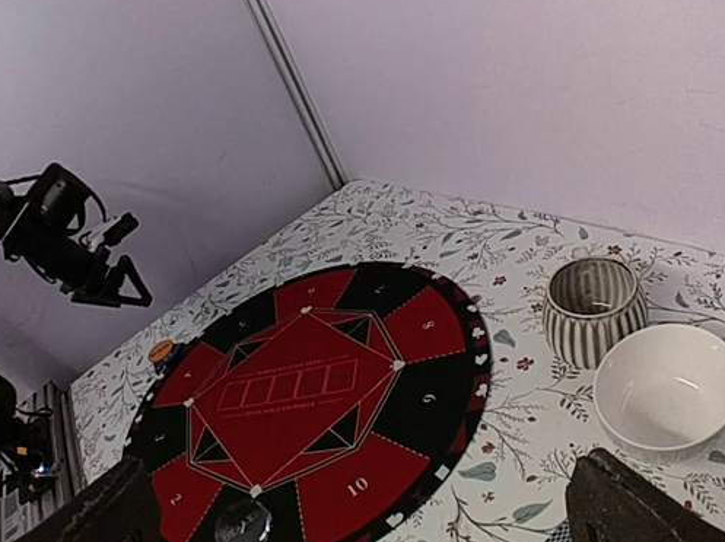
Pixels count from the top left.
- If the frame stays fixed, which way must the picture move to put the ribbed grey cup in the centre, right or left?
- left
- Would moving the gripper left in the camera's view bring it closer to the ribbed grey cup?
- no
